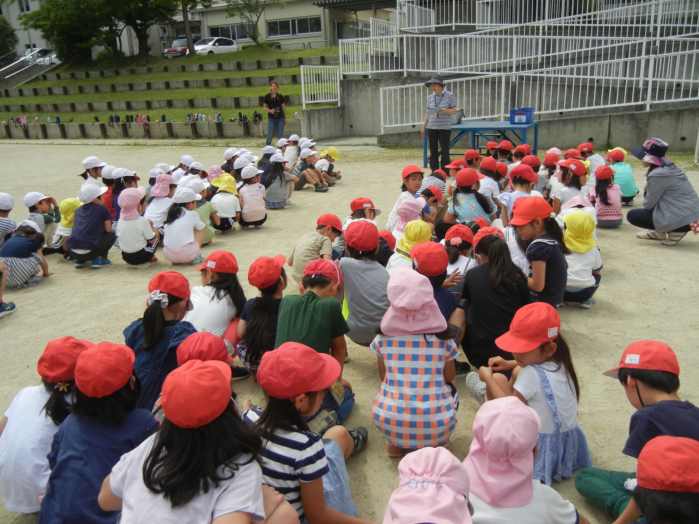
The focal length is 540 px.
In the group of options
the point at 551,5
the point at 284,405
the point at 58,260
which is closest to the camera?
the point at 284,405

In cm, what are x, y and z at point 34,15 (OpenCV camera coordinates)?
(-2146, -1679, 3650)

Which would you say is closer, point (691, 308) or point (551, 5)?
point (691, 308)

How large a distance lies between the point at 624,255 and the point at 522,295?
330 centimetres

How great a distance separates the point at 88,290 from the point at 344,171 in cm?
692

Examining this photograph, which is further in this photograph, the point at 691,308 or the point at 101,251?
the point at 101,251

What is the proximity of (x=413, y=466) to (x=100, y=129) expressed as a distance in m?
23.5

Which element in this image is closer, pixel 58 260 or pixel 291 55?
pixel 58 260

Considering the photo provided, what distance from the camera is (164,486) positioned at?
1834 millimetres

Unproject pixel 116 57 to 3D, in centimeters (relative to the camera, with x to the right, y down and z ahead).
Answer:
(-1608, -1412, 3691)

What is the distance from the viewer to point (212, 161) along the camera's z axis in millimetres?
13570

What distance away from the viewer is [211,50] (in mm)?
36156

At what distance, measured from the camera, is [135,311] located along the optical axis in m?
5.20

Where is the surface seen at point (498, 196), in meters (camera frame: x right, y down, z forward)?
(1.67, -0.74, 6.02)

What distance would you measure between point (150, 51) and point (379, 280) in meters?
43.0

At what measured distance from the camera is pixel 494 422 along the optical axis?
79.2 inches

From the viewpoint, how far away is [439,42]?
52.5 feet

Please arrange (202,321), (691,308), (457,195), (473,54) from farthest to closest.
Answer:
1. (473,54)
2. (457,195)
3. (691,308)
4. (202,321)

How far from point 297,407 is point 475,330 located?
5.61 feet

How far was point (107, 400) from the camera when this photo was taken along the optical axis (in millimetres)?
2381

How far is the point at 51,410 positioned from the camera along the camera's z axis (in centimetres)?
258

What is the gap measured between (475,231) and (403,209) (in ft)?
2.56

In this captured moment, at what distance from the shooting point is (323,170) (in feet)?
33.7
